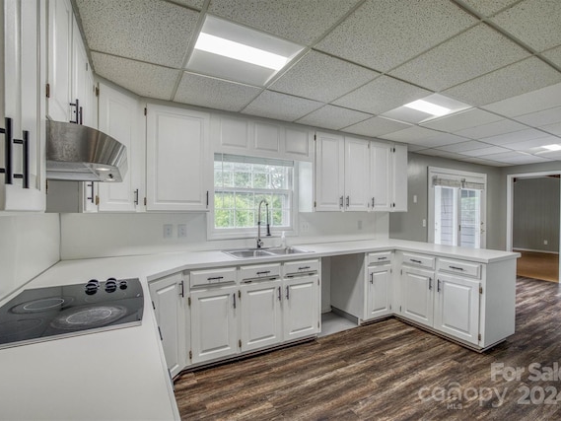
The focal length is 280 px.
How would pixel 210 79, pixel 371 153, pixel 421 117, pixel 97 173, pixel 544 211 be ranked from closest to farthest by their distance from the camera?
pixel 97 173 < pixel 210 79 < pixel 421 117 < pixel 371 153 < pixel 544 211

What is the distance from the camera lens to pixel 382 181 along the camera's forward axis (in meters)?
3.76

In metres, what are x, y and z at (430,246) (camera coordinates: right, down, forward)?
(1.75, 0.43, 3.32)

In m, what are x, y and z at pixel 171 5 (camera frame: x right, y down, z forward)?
(-0.54, -1.01, 1.38)

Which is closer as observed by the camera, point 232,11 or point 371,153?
point 232,11

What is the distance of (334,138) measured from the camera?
11.2 feet

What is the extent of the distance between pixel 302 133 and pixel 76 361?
9.24 feet

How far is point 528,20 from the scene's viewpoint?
1.47 meters

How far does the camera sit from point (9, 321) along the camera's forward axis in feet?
3.47

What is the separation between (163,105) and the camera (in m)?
2.46

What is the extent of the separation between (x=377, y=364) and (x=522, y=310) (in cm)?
277

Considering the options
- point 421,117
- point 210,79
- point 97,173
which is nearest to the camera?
point 97,173

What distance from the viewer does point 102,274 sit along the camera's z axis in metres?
1.86

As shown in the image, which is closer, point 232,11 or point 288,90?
point 232,11

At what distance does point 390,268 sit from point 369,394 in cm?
161

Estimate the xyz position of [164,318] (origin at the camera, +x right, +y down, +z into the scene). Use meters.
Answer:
(-0.84, 0.78, 2.02)

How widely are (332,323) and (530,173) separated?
17.8 feet

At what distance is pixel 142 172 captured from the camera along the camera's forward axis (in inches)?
92.3

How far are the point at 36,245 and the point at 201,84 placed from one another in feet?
5.20

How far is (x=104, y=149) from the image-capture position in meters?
1.07

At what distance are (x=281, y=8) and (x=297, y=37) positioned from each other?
25cm

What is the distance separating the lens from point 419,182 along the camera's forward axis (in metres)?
4.78

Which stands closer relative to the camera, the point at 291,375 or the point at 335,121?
the point at 291,375
